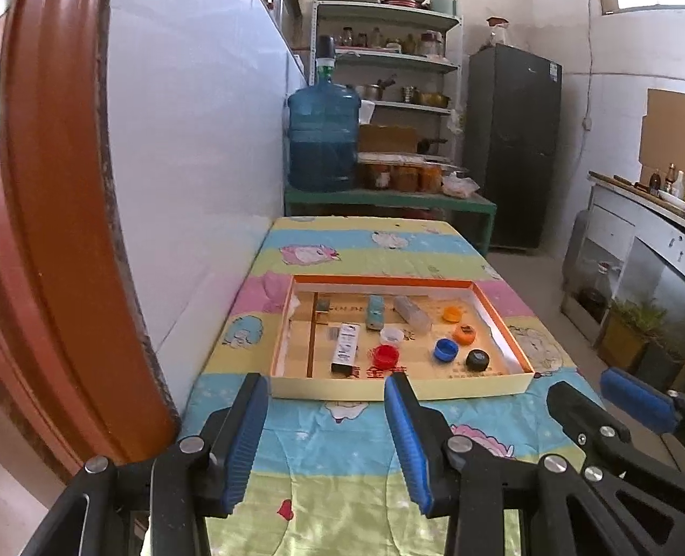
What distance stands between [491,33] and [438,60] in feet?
1.82

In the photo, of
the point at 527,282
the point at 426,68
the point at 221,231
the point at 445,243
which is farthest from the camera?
the point at 426,68

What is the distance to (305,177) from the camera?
1.17 meters

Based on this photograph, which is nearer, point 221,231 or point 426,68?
point 221,231

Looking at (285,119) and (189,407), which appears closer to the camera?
(189,407)

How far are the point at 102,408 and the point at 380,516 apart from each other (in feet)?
0.77

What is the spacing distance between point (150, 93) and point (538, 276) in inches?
87.63

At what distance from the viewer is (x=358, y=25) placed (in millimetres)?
1933

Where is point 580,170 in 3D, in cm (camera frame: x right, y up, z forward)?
(169.3, 78.3, 182.3)

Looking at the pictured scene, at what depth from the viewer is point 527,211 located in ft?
6.92

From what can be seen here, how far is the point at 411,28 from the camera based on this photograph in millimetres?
1953

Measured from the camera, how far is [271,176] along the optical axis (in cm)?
86.2

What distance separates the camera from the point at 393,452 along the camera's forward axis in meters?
0.28

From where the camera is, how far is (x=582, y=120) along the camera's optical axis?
1.69 metres

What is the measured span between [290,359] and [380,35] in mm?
2497

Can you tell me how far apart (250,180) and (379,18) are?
2.19 m

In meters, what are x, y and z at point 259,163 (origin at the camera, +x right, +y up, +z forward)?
(-0.184, 0.259, 0.700)

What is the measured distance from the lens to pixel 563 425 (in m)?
0.11

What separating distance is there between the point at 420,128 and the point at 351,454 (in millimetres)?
2458

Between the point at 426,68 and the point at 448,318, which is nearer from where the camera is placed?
the point at 448,318

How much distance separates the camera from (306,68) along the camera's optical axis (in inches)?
73.67

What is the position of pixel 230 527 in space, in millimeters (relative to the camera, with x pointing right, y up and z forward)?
(-86, -195, 194)

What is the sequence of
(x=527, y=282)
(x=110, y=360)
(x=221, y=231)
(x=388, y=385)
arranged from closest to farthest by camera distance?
(x=388, y=385) → (x=110, y=360) → (x=221, y=231) → (x=527, y=282)
